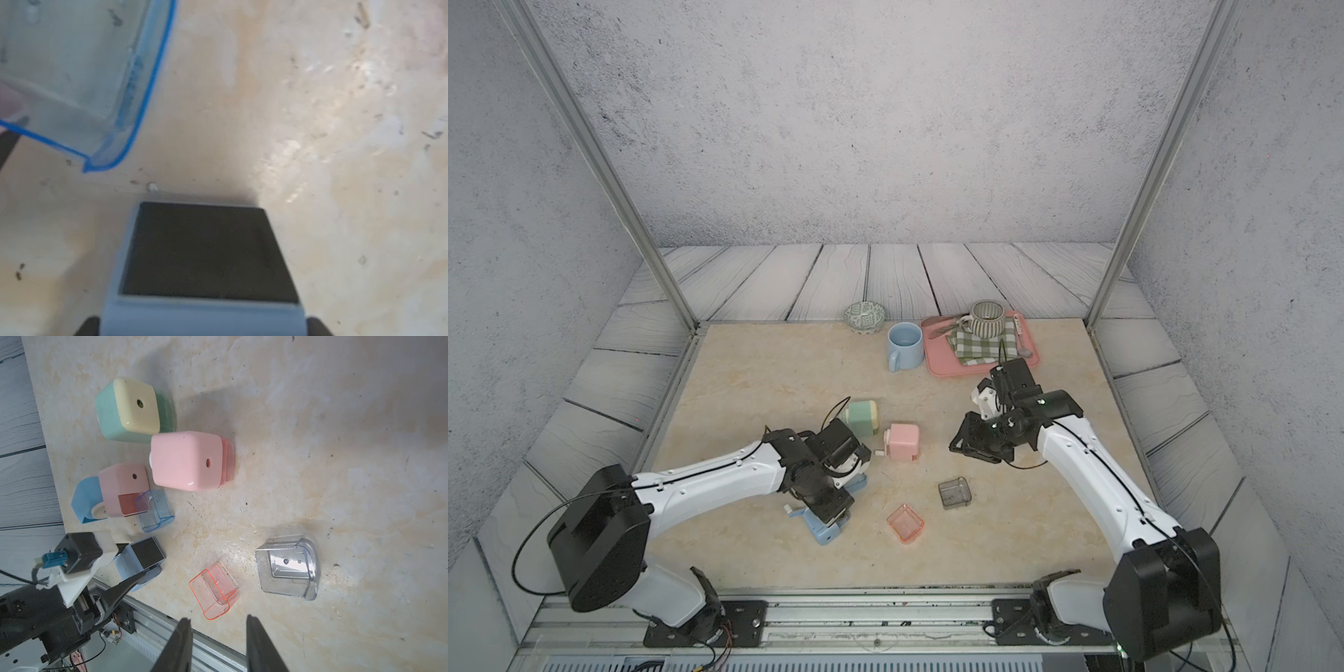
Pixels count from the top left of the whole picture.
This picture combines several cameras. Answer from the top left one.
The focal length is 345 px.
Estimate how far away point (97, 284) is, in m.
0.13
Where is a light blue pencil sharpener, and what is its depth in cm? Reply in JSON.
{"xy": [199, 253], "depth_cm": 9.7}
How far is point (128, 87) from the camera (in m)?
0.11
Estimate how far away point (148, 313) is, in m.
0.08
